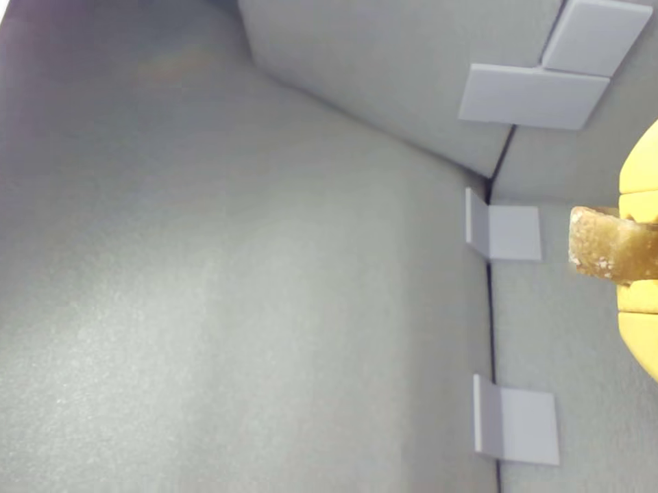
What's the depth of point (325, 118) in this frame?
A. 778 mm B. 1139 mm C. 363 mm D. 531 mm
D

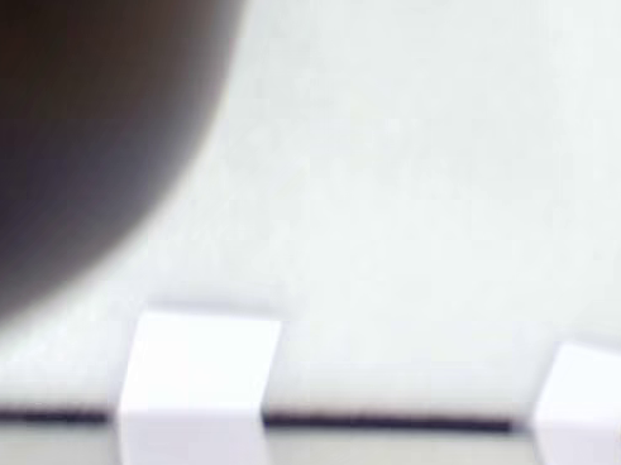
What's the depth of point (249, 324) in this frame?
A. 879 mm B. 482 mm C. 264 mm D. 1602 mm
B

